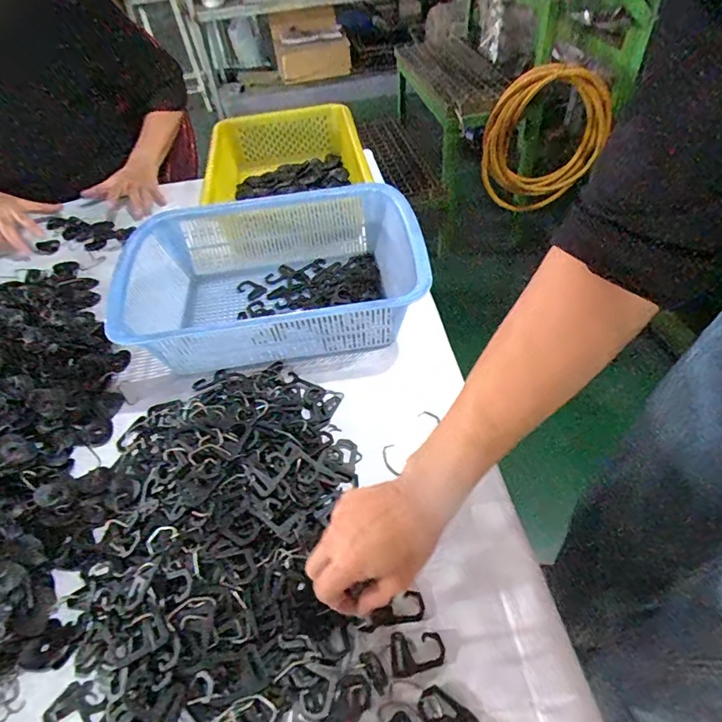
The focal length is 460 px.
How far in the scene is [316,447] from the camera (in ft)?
1.542

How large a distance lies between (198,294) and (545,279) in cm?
50.5

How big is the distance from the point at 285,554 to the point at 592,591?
387 millimetres

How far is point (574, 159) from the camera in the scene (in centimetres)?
141.8

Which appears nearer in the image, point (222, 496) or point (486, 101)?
point (222, 496)

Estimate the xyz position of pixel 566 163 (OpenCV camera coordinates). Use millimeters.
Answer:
(645, -620, 1456)

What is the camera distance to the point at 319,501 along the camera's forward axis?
42.9cm

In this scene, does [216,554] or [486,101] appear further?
[486,101]

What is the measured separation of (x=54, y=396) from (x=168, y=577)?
0.284 m

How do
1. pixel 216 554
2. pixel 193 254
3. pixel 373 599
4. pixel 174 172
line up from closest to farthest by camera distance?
pixel 373 599 < pixel 216 554 < pixel 193 254 < pixel 174 172

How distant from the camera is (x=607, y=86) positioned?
4.284ft

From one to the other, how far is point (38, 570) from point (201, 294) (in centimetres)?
38.4

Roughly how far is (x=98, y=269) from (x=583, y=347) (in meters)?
0.709

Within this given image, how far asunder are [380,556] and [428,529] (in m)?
0.038

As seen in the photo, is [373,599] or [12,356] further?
[12,356]

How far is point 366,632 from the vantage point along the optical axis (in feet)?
1.216

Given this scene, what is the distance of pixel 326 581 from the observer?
332 millimetres

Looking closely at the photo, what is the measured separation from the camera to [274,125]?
90.8 cm

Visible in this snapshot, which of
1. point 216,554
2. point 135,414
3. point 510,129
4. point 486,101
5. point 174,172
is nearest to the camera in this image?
point 216,554

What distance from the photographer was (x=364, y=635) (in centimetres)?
36.9

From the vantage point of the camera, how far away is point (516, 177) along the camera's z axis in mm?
1474

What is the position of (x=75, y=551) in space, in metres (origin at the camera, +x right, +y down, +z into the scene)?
(-0.262, 0.175, 0.426)

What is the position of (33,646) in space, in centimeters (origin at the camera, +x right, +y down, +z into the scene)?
(-26.9, 23.4, 38.1)
